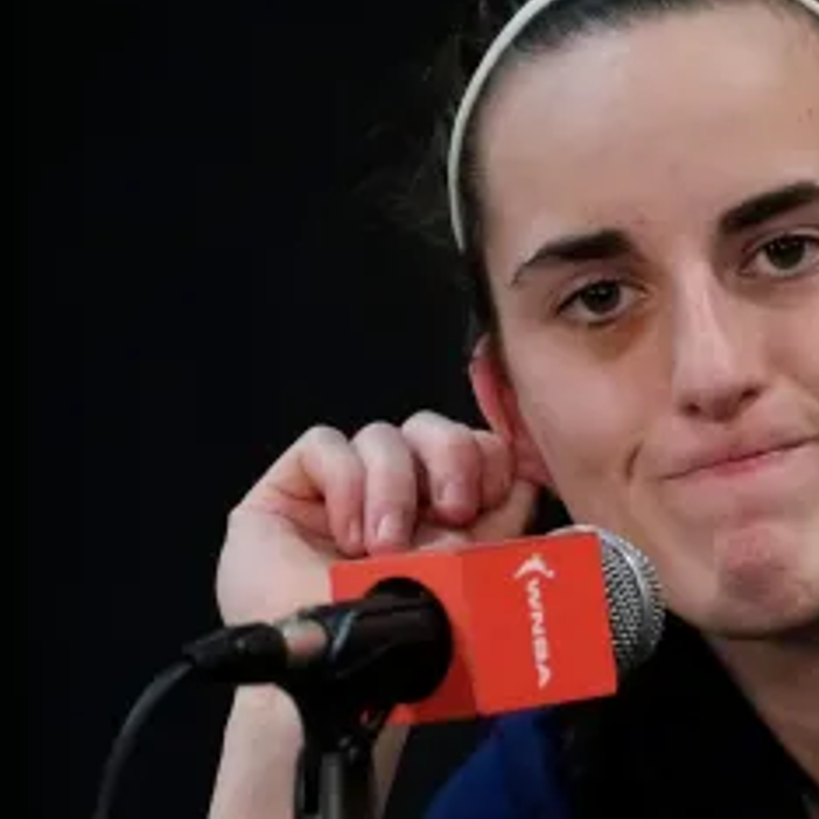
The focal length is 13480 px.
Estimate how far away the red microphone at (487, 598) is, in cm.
385.7
